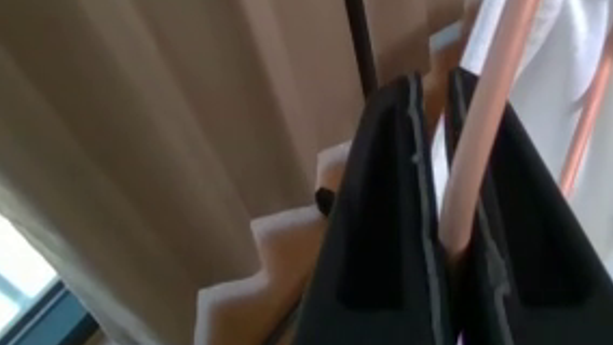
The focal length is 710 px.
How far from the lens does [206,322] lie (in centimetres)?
133.6

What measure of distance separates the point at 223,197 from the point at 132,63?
35.3cm

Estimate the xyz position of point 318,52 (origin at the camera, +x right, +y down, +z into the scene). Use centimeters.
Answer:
(2.3, -20.5, 119.5)

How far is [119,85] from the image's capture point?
89.2cm

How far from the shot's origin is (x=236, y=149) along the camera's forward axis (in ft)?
3.843

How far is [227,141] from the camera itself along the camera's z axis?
3.729ft

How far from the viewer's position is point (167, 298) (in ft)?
3.911

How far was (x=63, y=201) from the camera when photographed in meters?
0.888

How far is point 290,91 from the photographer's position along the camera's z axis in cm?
115.1

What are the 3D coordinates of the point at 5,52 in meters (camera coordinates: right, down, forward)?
(-0.314, -0.128, 0.770)

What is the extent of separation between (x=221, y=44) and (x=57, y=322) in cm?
67.7

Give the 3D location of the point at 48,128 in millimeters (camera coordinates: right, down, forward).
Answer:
(-297, -53, 851)

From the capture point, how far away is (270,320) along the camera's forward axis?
1.307 metres

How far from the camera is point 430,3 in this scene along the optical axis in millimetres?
1332
